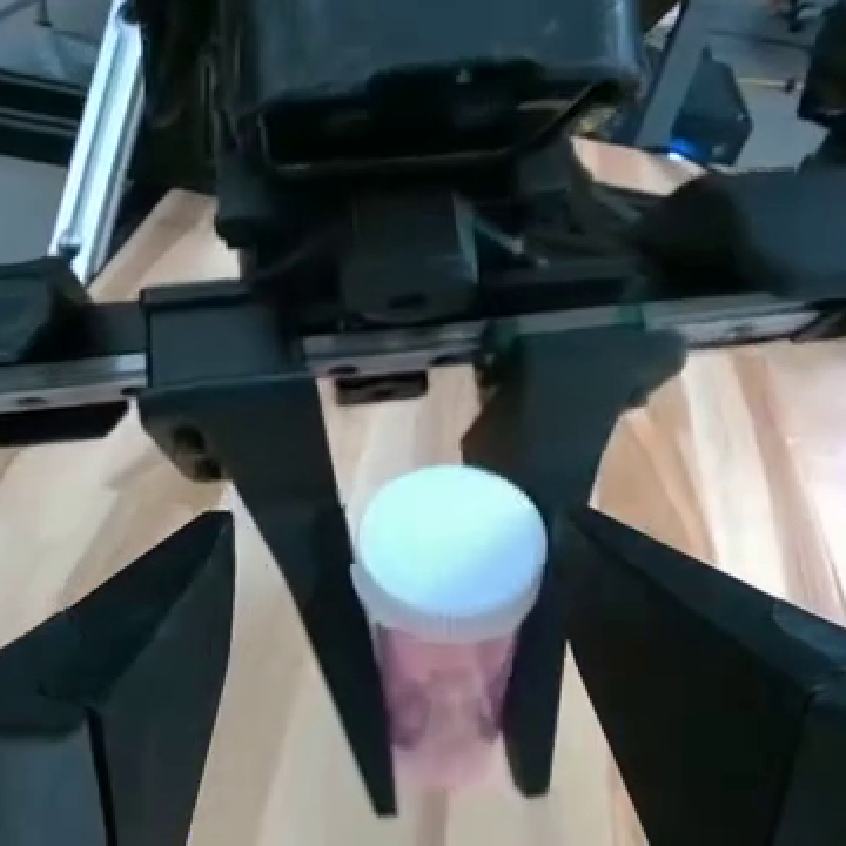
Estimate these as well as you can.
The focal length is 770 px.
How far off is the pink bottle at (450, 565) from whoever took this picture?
11.5 cm
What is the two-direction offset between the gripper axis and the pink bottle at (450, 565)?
right: 0.6 cm / down: 0.4 cm
